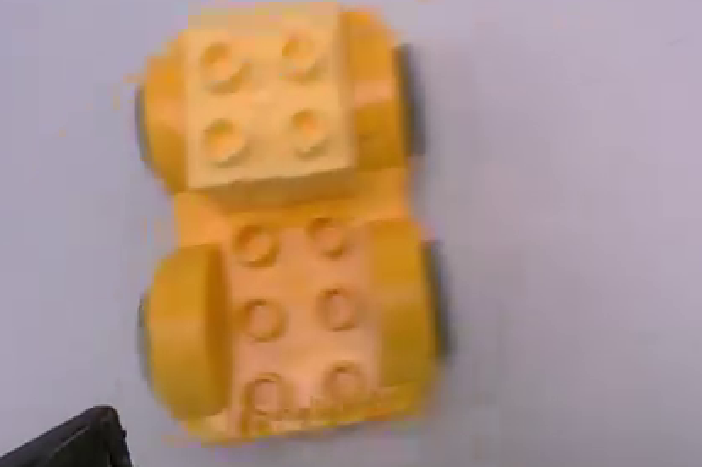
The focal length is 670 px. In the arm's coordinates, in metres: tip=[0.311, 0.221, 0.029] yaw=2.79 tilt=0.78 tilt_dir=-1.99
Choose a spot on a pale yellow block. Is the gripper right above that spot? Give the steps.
Pale yellow block: pixel (268, 98)
Going straight down, the gripper lands at: (435, 435)
Error right in the image ≈ -0.036 m
Error up in the image ≈ 0.066 m
Image right, in the arm's axes = (cos(yaw), sin(yaw)) = (cos(2.79), sin(2.79)) = (-0.939, 0.344)
Image up, in the arm's axes = (-sin(yaw), cos(yaw)) = (-0.344, -0.939)
Move = error right × image right + error up × image up = -0.036 × (-0.939, 0.344) + 0.066 × (-0.344, -0.939) = (0.011, -0.074) m
Goal = tip + move = (0.311, 0.221) + (0.011, -0.074) = (0.322, 0.147) m
Length of the move = √(0.011² + (-0.074)²) = 0.075 m
Lined up (within 0.02 m)? 0.075 ≥ 0.02, so no
